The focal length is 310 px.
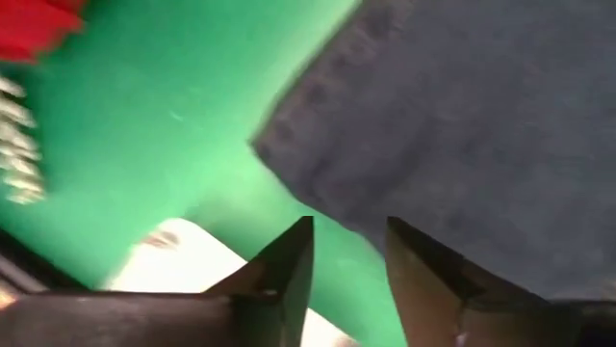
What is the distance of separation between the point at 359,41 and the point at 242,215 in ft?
0.41

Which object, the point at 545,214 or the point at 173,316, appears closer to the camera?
the point at 173,316

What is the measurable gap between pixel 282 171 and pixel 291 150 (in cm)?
1.3

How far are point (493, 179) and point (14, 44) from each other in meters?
0.27

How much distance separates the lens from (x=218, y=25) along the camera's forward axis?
0.18 m

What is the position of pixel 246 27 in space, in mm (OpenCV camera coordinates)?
(-37, -87, 180)

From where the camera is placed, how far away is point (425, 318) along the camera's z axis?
7.1cm

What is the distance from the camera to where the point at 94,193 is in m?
0.20

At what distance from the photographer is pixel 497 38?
173mm

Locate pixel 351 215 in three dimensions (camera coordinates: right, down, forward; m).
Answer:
(0.025, 0.023, 0.190)

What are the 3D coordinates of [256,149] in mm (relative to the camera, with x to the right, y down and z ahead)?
(-33, -16, 189)

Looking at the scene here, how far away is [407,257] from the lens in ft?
0.26

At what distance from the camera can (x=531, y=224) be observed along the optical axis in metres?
0.18

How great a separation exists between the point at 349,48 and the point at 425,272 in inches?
5.70

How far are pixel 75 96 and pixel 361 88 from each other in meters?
0.18

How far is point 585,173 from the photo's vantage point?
0.582 feet

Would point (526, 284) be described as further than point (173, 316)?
Yes

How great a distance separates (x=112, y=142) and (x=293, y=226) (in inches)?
6.30

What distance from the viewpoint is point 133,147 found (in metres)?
0.19

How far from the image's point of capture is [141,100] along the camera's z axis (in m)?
0.19

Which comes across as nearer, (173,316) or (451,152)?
(173,316)
